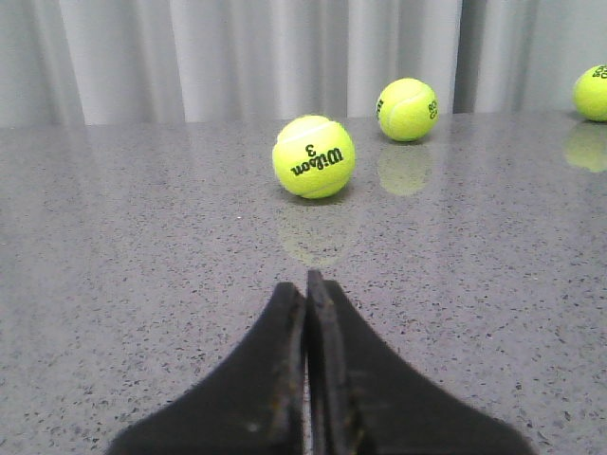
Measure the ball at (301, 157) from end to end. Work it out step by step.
Actual span: about 6.6 cm
Edges: (272, 157), (355, 157)
Span in pixels = 355 - 272 = 83 px
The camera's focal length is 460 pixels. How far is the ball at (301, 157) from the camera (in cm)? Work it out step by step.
Distance from the camera = focal length * actual span / span in pixels = 460 * 6.6 / 83 = 36.6 cm
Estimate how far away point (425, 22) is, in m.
0.611
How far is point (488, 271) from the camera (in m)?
0.277
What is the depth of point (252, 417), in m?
0.063
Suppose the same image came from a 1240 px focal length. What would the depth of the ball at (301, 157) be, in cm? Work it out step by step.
Distance from the camera = focal length * actual span / span in pixels = 1240 * 6.6 / 83 = 98.6 cm
